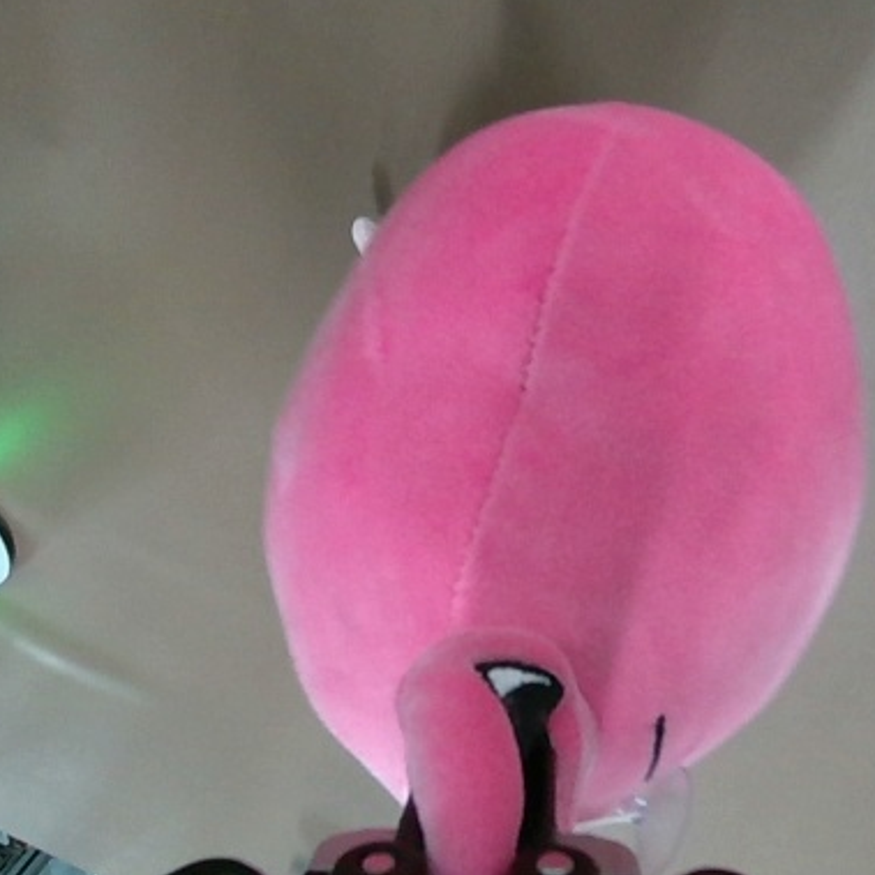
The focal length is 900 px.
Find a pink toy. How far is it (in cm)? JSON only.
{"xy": [566, 455], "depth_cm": 15.9}
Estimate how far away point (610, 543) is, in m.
0.157
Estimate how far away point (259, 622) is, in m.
0.789
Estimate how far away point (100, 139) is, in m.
0.535
